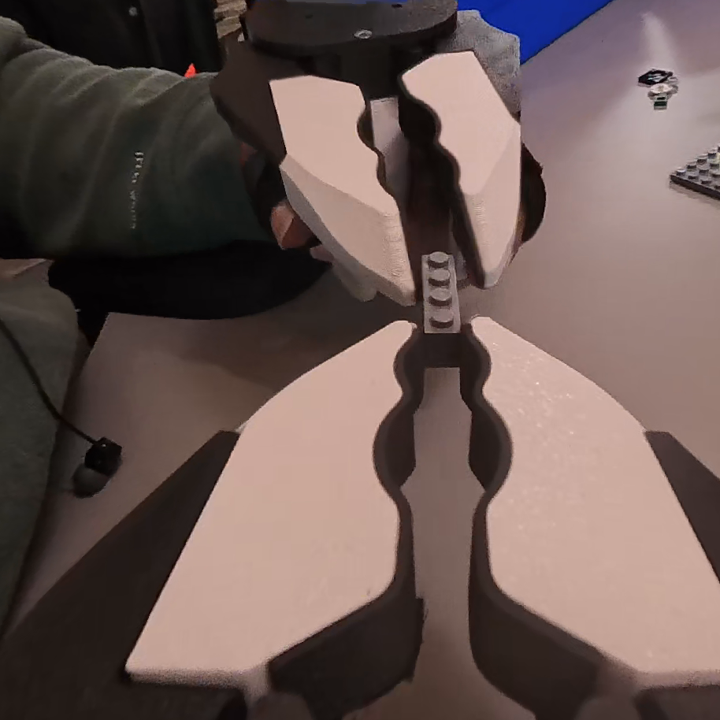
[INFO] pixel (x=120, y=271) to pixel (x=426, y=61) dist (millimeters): 224
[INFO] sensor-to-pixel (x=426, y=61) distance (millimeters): 204
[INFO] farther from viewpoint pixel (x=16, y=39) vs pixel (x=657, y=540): pixel (x=16, y=39)
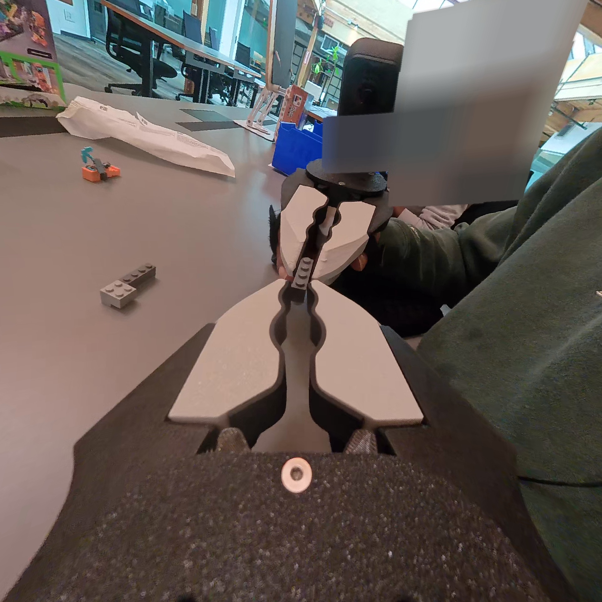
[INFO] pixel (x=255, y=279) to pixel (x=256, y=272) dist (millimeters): 13
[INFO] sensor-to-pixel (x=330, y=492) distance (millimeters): 47
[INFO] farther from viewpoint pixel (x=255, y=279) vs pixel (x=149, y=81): pixel (x=149, y=81)
